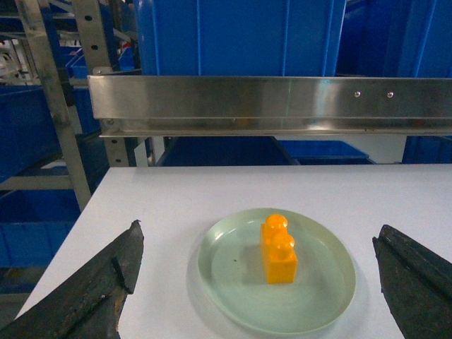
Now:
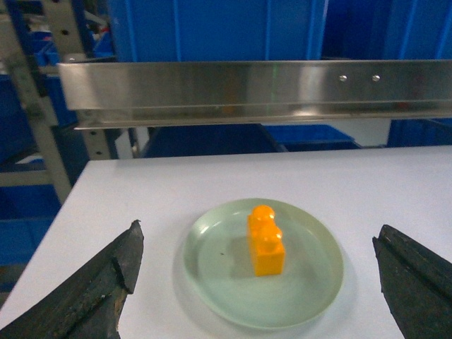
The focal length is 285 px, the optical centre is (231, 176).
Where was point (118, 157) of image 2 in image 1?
[136, 165]
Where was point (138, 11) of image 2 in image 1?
[163, 29]
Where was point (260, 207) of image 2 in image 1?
[273, 216]
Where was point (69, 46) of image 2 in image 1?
[97, 60]
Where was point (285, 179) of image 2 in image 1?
[298, 190]
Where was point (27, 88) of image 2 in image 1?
[56, 98]
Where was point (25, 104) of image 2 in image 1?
[53, 113]
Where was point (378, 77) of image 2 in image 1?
[392, 94]
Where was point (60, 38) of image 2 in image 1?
[90, 52]
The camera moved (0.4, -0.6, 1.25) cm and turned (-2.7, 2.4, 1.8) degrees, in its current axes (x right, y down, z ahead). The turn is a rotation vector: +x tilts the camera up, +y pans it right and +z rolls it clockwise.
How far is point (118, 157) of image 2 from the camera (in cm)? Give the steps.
In image 1: (136, 165)
Lens distortion: small
With the camera's turn undone = (136, 165) rotated by (2.7, -2.4, -1.8) degrees = (122, 154)
Disparity in x = 122 - 118 = 4 px, too small to triangulate
Estimated depth ≈ 67.7 cm
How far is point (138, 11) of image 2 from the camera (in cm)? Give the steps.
In image 1: (163, 29)
Lens distortion: small
With the camera's turn undone = (163, 29) rotated by (2.7, -2.4, -1.8) degrees = (143, 12)
Disparity in x = 143 - 138 = 5 px, too small to triangulate
Estimated depth ≈ 39.0 cm
